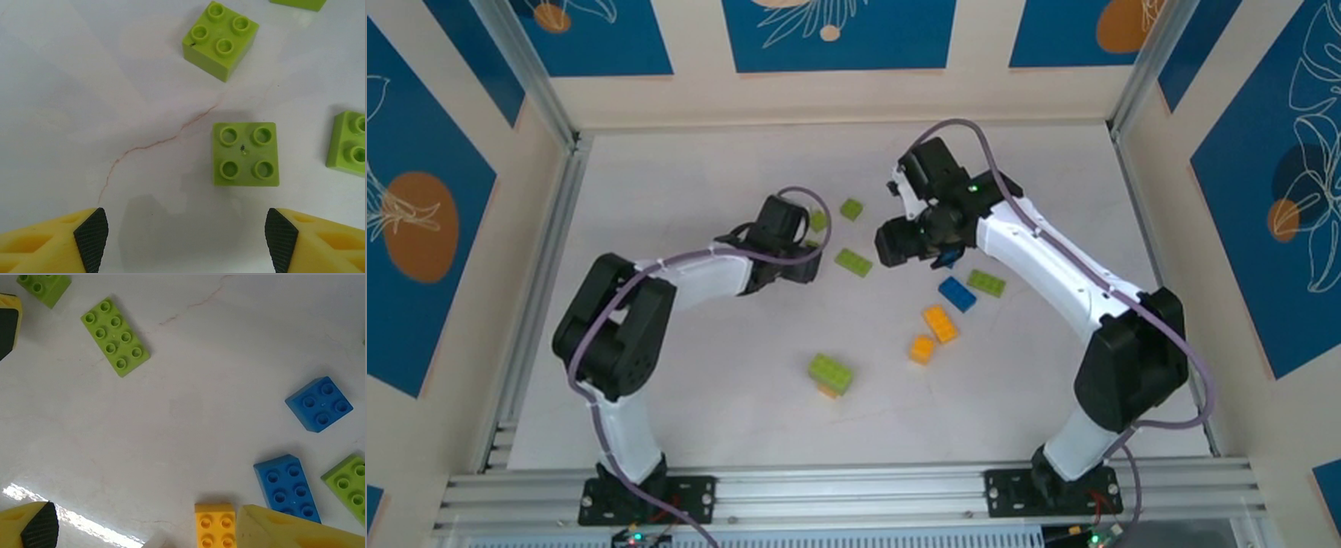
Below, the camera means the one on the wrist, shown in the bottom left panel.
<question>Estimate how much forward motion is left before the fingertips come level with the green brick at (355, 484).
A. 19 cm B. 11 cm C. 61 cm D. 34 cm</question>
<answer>B.</answer>
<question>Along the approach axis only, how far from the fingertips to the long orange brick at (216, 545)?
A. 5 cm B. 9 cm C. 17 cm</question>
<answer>B.</answer>
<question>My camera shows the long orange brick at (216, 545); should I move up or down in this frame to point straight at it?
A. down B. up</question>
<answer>A.</answer>
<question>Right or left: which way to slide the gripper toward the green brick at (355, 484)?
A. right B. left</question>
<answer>A.</answer>
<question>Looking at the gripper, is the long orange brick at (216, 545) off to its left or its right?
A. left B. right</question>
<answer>B.</answer>
